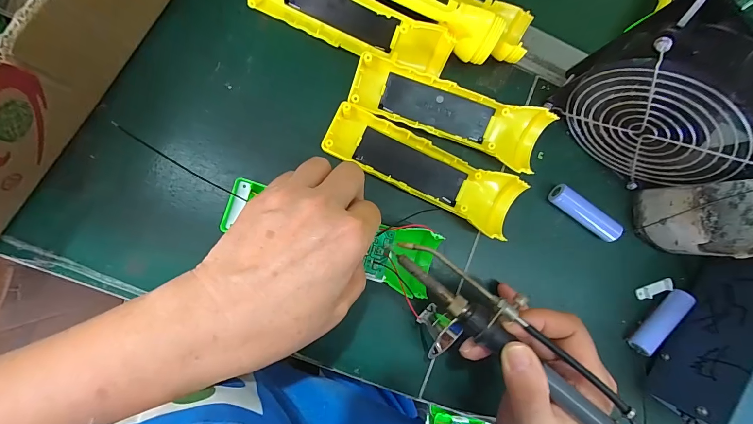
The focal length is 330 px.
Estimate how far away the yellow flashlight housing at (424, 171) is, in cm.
26.9
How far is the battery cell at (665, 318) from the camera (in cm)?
29.4
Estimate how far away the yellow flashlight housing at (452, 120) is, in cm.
27.1
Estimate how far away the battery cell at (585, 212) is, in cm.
29.0
